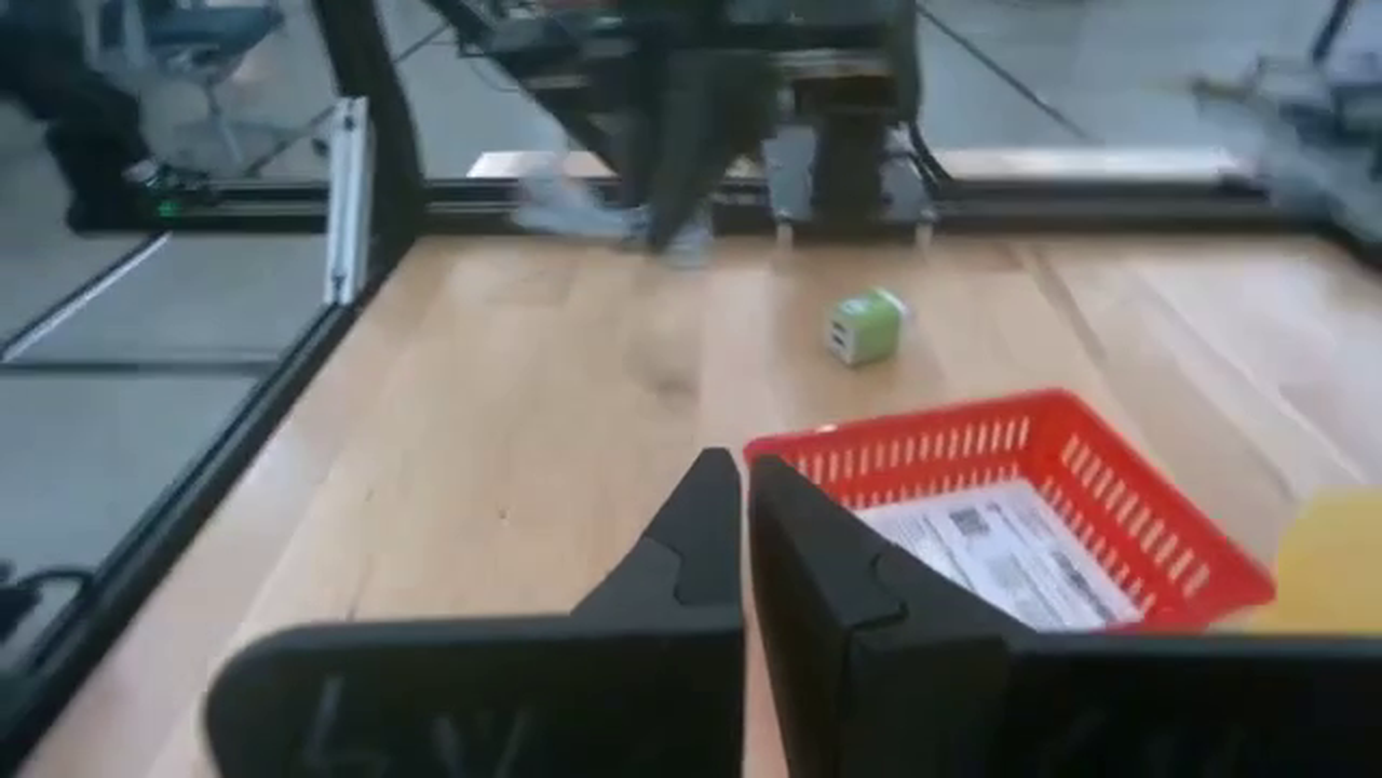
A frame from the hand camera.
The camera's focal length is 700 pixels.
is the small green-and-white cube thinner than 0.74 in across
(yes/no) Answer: no
